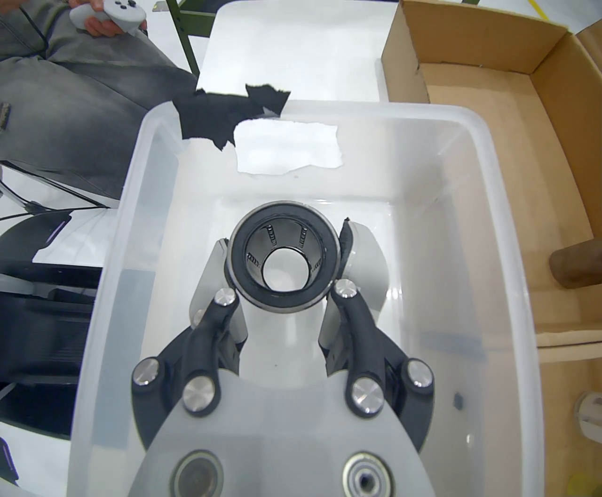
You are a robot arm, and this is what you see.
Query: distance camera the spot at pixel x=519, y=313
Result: roughly 9.1 cm
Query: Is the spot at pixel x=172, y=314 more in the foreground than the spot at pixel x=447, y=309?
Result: no
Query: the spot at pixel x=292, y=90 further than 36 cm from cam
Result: no
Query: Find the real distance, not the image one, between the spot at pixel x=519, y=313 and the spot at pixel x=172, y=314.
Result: roughly 22.5 cm
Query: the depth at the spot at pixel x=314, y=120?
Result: roughly 13.1 cm
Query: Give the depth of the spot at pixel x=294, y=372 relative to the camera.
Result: roughly 17.5 cm
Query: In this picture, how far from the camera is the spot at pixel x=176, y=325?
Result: roughly 18.5 cm
